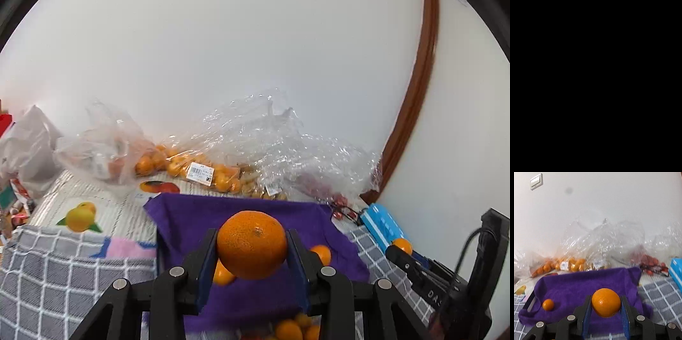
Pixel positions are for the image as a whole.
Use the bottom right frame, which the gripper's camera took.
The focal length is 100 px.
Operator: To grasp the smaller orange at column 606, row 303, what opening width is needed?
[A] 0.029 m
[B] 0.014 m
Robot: A
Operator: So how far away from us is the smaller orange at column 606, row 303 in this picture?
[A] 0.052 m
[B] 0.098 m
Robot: B
